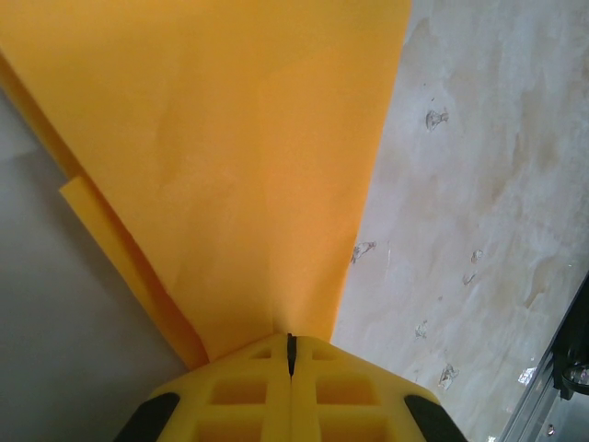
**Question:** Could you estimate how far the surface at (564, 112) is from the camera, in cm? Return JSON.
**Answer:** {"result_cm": 20.3}

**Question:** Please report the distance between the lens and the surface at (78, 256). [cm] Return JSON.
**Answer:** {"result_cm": 6.2}

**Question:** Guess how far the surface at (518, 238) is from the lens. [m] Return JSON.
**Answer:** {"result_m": 0.190}

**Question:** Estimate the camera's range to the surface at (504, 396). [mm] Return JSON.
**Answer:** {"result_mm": 220}

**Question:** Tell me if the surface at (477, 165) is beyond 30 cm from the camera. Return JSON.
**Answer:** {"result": false}

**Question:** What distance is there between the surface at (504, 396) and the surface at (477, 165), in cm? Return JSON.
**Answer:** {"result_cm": 15.9}

